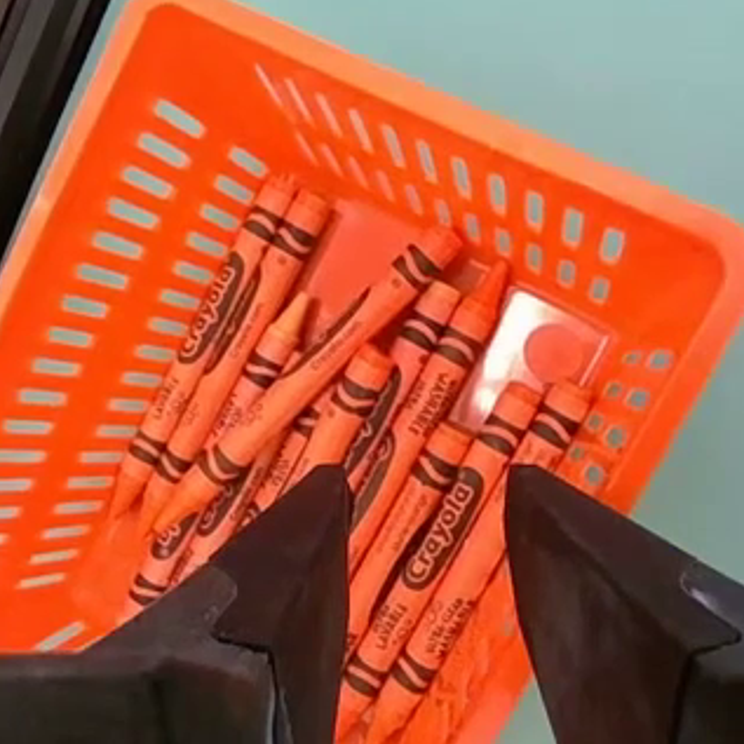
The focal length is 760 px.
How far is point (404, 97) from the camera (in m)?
0.116
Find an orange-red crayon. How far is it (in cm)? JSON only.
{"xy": [367, 315], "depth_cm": 15.2}
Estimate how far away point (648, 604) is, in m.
0.066
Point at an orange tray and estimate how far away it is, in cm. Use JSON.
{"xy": [226, 97], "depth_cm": 14.5}
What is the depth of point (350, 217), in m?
0.165
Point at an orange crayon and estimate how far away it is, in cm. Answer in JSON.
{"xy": [562, 414], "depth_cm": 14.6}
